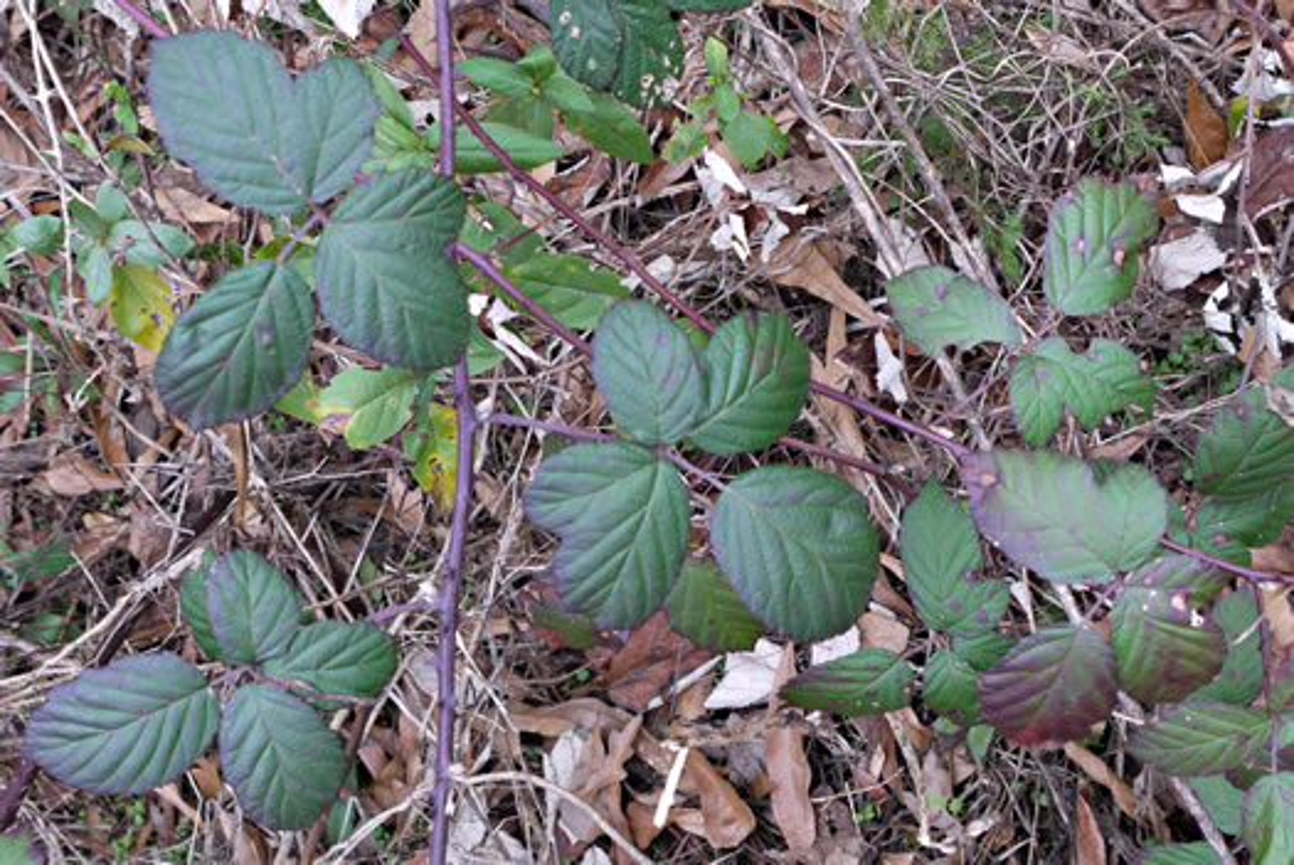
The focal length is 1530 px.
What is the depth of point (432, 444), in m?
0.69
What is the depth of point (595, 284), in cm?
63.8
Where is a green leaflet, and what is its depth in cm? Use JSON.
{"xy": [260, 119], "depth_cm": 47.2}
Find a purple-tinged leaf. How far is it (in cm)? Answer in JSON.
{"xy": [1066, 513], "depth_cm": 50.5}
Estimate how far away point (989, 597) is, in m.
0.56
